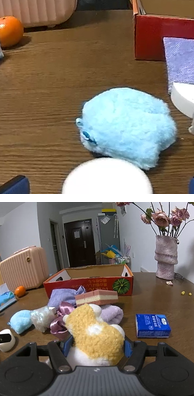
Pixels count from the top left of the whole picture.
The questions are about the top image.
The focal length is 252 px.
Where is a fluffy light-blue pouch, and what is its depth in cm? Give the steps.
Pixel: (128, 127)
Endpoints: (81, 110), (175, 141)
Size in pixels = √((175 - 81)² + (141 - 110)²) = 99 px
Real size ≈ 8.7 cm
Distance = focal length · real size / size in pixels = 252 · 8.7 / 99 = 22.1 cm
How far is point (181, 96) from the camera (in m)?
0.26
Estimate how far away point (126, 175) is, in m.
0.17
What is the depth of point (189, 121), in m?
0.26
